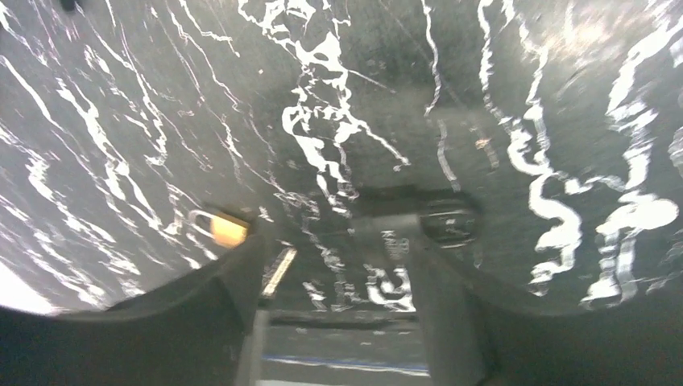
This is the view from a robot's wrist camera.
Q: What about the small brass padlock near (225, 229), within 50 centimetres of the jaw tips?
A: yes
